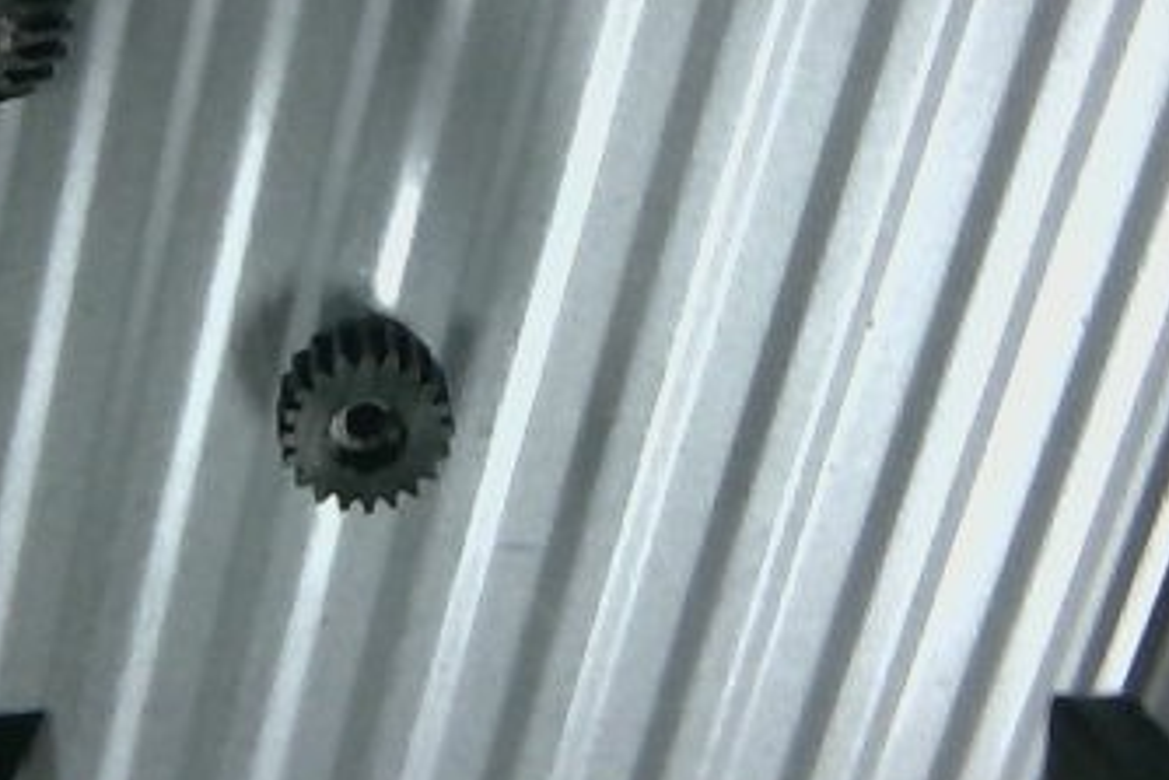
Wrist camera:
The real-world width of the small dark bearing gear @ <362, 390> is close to 2.2 cm.
